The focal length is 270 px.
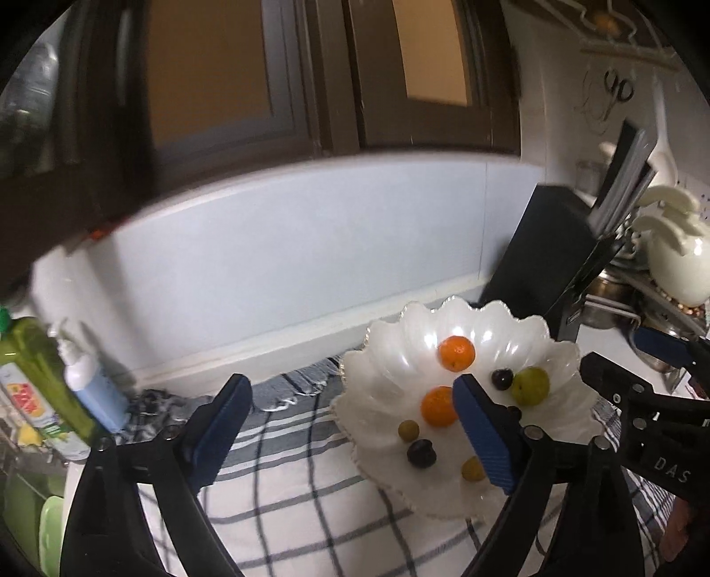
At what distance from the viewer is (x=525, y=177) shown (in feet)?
1.234

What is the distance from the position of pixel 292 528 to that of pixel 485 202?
0.488 meters

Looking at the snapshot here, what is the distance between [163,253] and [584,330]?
636mm

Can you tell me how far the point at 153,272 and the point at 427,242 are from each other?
357 millimetres

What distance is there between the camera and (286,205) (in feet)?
0.909

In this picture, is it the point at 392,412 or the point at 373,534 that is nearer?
the point at 373,534

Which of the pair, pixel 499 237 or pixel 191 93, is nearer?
pixel 191 93

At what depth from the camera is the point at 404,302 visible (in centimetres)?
39.8

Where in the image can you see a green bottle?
(40, 382)

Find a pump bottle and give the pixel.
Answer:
(89,382)

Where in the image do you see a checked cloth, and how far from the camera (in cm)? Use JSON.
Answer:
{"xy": [289, 502], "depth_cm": 20.9}

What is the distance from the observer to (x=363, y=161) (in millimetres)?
299

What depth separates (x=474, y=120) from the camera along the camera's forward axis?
363 millimetres

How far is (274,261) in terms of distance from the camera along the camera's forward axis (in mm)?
304

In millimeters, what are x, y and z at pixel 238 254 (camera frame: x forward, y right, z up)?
(284, -127, 53)

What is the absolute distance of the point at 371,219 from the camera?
12.66 inches

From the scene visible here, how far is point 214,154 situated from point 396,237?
0.299 metres

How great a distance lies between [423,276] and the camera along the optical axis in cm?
39.7

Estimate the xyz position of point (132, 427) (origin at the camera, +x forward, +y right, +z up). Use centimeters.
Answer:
(25.3, -30.0, -17.2)
